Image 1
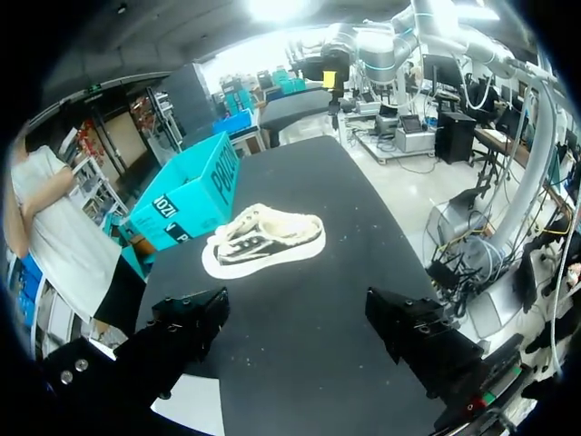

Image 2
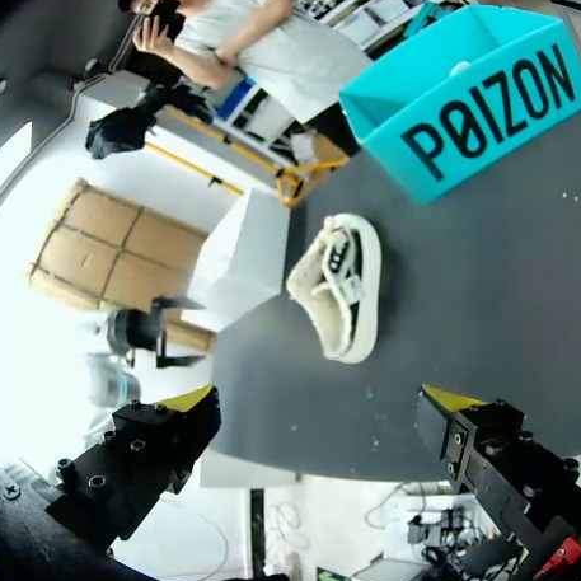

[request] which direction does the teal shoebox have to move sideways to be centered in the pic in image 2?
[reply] left
